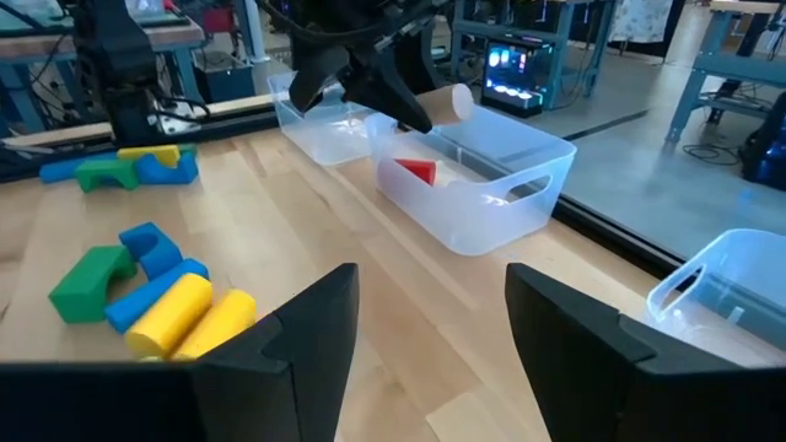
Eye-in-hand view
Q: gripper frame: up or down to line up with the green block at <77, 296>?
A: down
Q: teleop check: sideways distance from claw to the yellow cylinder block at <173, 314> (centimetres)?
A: 16.4 to the left
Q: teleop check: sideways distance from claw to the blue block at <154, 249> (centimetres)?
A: 21.5 to the left
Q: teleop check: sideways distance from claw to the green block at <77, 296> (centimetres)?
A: 24.8 to the left
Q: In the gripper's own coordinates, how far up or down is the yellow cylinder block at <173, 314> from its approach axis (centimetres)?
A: 10.4 down
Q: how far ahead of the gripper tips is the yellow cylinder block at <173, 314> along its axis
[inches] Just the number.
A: 5.5
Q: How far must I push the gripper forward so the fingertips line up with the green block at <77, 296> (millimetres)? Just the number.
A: 162
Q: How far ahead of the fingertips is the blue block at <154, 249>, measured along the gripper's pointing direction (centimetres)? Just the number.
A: 21.1
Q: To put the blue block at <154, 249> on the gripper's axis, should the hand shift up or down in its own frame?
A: down
